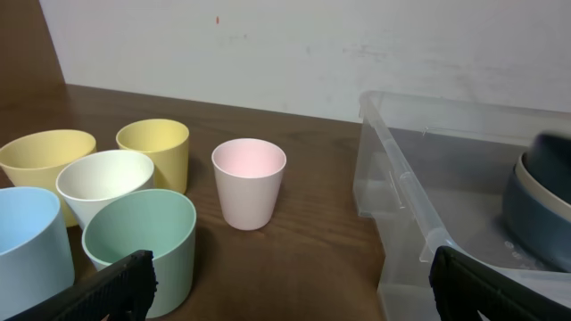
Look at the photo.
the green cup near (145, 221) forward separation from the jaw tips along the gripper's pointing direction (centimetres):
13
the container near (437, 160) forward offset from the jaw tips along the gripper's pointing direction (centimetres):
29
end effector lateral offset to the white cup near (111, 173) (centimetres; count right as positive):
-18
lateral gap from the gripper to the container near (437, 160) (centimetres; count right as positive):
21
